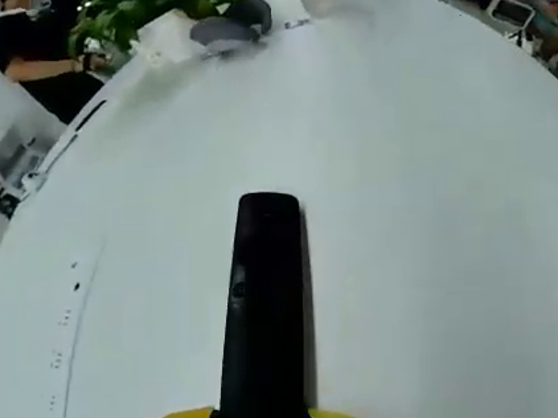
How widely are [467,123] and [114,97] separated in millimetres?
743

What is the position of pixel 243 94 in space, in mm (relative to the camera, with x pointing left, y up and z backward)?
(39, 137, -310)

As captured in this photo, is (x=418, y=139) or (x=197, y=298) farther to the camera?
(x=418, y=139)

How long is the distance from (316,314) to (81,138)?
2.114 feet

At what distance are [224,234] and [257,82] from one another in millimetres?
218

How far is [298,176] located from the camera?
202 mm

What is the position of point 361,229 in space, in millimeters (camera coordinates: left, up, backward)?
(-49, -11, -161)

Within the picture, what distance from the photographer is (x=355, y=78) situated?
0.264m

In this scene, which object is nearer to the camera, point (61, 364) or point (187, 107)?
point (61, 364)

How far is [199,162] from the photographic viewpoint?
25.5 cm

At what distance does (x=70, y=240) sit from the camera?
274mm

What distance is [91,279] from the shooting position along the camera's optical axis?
8.51 inches

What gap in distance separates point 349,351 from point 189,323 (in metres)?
0.099

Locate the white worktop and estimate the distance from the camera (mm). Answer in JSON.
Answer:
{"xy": [448, 221], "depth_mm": 146}

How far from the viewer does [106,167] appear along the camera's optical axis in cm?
34.1

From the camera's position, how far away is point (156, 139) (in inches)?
12.67

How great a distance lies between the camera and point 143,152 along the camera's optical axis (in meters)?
0.315
